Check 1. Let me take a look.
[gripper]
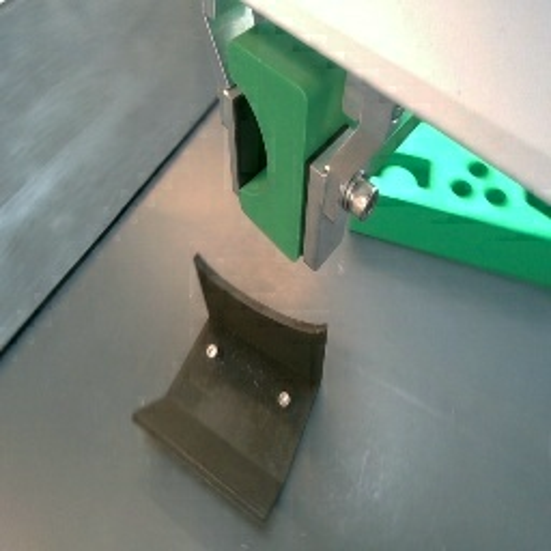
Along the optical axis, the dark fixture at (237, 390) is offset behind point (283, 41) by 19.3 cm.
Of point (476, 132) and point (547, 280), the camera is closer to point (476, 132).
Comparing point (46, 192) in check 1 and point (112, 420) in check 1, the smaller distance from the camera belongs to point (112, 420) in check 1.
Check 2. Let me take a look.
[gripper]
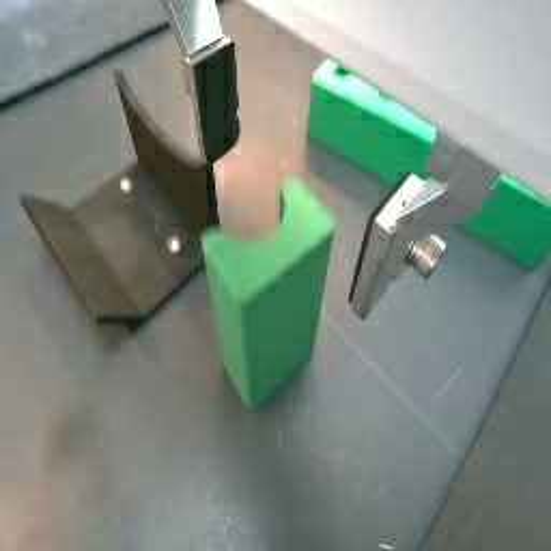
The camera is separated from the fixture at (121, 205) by 30.1 cm.
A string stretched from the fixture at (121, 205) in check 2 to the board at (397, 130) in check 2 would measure 25.0 cm.
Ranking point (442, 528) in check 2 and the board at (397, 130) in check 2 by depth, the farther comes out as the board at (397, 130) in check 2.
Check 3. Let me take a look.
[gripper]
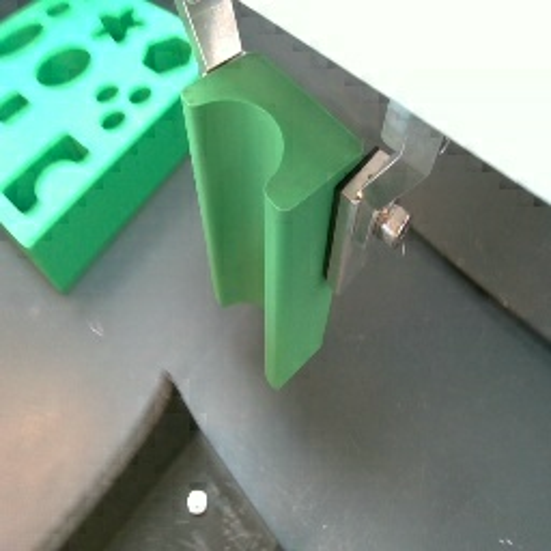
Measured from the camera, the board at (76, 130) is 28.4 cm away.
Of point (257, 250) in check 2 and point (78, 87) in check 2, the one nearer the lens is point (257, 250) in check 2.
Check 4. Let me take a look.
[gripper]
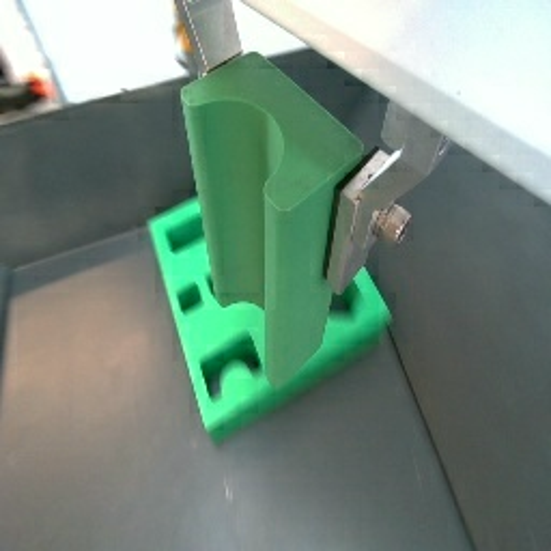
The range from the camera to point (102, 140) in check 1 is 41.2 cm.
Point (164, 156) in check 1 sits 45.7 cm from the camera.
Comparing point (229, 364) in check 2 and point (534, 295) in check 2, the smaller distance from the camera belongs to point (229, 364) in check 2.
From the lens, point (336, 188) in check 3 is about 10.5 cm away.
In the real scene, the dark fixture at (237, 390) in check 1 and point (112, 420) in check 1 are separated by 11.4 cm, point to point.
